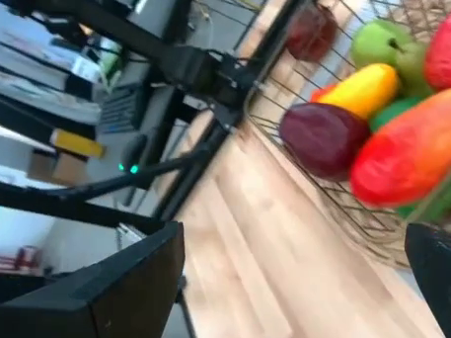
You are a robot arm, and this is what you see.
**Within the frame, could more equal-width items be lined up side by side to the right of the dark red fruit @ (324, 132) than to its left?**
no

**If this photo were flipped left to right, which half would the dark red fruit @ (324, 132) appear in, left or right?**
left

